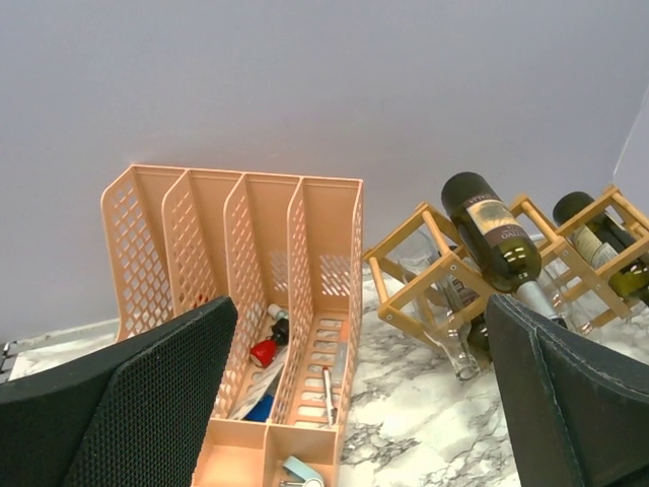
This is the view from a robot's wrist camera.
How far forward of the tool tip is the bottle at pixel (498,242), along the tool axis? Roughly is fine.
26cm from the fingertips.
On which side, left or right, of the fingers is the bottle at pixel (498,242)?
Right, I think.
